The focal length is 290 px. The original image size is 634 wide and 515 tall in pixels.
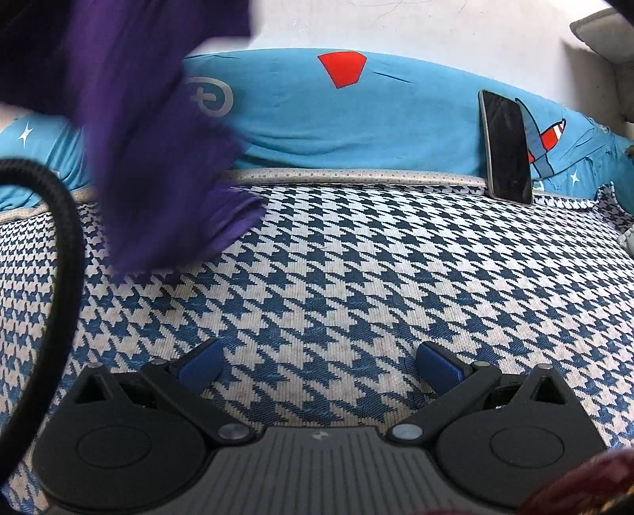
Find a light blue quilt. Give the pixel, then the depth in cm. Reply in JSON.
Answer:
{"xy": [357, 131], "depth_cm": 32.4}

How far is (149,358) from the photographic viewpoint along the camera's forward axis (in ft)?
0.464

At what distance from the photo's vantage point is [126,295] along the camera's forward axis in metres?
0.175

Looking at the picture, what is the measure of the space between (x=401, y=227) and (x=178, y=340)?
0.195 metres

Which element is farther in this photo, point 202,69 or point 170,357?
point 202,69

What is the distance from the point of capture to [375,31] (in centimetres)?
33.1

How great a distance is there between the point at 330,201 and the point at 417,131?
16.4cm

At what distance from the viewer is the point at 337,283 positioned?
0.191 m

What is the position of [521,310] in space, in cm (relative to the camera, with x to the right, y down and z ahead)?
(14.4, 2.5, 17.5)

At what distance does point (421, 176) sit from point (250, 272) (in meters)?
0.248

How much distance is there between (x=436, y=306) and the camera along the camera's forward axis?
0.178 metres

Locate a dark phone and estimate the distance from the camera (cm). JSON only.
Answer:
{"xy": [507, 147], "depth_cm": 31.6}

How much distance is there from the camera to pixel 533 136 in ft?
1.094

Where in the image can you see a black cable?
[60,258]

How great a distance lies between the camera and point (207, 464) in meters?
0.047

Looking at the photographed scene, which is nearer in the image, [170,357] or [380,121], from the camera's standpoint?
[170,357]

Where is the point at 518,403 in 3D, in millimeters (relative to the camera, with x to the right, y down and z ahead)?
(53, 34, 60)

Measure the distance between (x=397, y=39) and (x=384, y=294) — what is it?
41.5 cm

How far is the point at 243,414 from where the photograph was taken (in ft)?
0.394

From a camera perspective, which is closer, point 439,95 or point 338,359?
point 338,359
